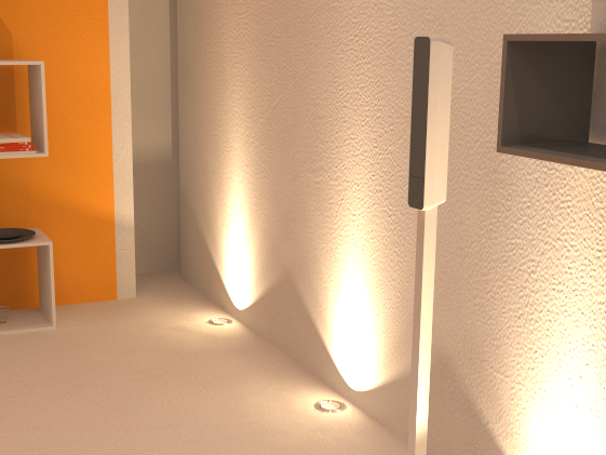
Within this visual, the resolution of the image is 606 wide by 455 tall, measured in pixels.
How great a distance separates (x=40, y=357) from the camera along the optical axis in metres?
3.97

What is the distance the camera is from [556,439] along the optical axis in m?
2.50

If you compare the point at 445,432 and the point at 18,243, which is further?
the point at 18,243

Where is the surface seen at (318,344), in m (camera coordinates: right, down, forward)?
(0.06, 0.46, 3.76)

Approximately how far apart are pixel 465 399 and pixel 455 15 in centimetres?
112

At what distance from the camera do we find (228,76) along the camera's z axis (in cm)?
444

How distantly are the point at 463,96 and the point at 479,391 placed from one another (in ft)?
2.79

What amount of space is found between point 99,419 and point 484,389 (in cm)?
137

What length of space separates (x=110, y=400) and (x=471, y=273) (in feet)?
4.87

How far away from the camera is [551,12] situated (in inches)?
95.1

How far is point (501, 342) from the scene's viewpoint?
268 centimetres

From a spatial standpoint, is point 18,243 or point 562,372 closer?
point 562,372

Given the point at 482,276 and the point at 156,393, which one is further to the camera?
the point at 156,393

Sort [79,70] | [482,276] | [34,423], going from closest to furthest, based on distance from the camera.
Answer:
[482,276] < [34,423] < [79,70]

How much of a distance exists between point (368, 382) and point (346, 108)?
971 mm

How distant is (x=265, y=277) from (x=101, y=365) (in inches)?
32.2

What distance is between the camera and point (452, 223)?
113 inches

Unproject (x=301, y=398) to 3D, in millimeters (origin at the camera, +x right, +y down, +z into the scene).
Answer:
(-4, 638, 3568)

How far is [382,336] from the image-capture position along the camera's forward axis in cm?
329

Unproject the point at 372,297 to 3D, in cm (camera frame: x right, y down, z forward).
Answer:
(24, 24, 334)

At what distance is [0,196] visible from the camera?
4533 millimetres

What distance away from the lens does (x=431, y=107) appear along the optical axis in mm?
2503

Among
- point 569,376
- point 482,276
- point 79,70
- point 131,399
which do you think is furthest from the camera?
point 79,70
